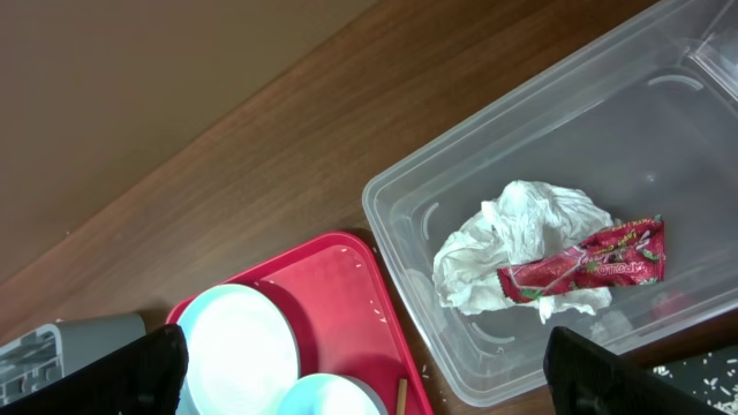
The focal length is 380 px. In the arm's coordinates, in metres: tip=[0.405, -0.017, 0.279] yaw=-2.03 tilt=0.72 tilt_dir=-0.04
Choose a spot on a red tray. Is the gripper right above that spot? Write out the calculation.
Red tray: pixel (321, 283)
Where the gripper would land: (465, 304)
Error right in the image ~ -0.157 m
Error up in the image ~ 0.019 m
Image right, in the arm's axes = (cos(yaw), sin(yaw)) = (cos(-2.03), sin(-2.03)) = (-0.443, -0.896)
Image up, in the arm's axes = (-sin(yaw), cos(yaw)) = (0.896, -0.443)
Move = error right * image right + error up * image up = -0.157 * (-0.443, -0.896) + 0.019 * (0.896, -0.443) = (0.087, 0.132) m
Target = tip + move = (0.405, -0.017) + (0.087, 0.132) = (0.492, 0.115) m
Length of the move = sqrt(0.087**2 + 0.132**2) = 0.158 m
Lined up (within 0.02 m)? 0.158 >= 0.02, so no
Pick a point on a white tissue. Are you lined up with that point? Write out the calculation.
White tissue: pixel (542, 217)
Where the gripper would land: (465, 304)
Error right in the image ~ 0.070 m
Error up in the image ~ 0.075 m
Image right, in the arm's axes = (cos(yaw), sin(yaw)) = (cos(-2.03), sin(-2.03)) = (-0.443, -0.896)
Image up, in the arm's axes = (-sin(yaw), cos(yaw)) = (0.896, -0.443)
Move = error right * image right + error up * image up = 0.070 * (-0.443, -0.896) + 0.075 * (0.896, -0.443) = (0.036, -0.096) m
Target = tip + move = (0.405, -0.017) + (0.036, -0.096) = (0.441, -0.113) m
Length of the move = sqrt(0.036**2 + (-0.096)**2) = 0.103 m
Lined up (within 0.02 m)? 0.103 >= 0.02, so no
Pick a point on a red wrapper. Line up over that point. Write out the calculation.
Red wrapper: pixel (618, 258)
Where the gripper would land: (465, 304)
Error right in the image ~ 0.122 m
Error up in the image ~ 0.038 m
Image right, in the arm's axes = (cos(yaw), sin(yaw)) = (cos(-2.03), sin(-2.03)) = (-0.443, -0.896)
Image up, in the arm's axes = (-sin(yaw), cos(yaw)) = (0.896, -0.443)
Move = error right * image right + error up * image up = 0.122 * (-0.443, -0.896) + 0.038 * (0.896, -0.443) = (-0.020, -0.126) m
Target = tip + move = (0.405, -0.017) + (-0.020, -0.126) = (0.385, -0.143) m
Length of the move = sqrt((-0.020)**2 + (-0.126)**2) = 0.128 m
Lined up to begin with (within 0.02 m)? 0.128 >= 0.02, so no
